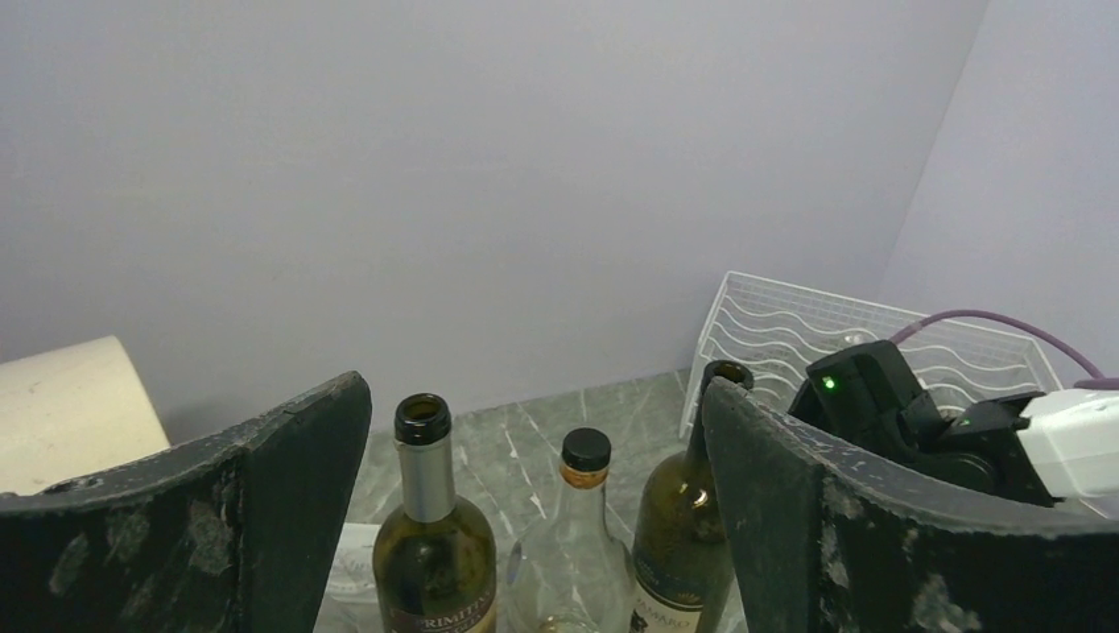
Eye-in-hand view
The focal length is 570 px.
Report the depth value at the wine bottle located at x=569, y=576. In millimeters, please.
362 mm
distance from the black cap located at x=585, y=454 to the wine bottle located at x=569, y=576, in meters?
0.097 m
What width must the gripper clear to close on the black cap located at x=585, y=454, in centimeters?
2.7 cm
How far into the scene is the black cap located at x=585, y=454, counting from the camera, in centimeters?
32.2 cm
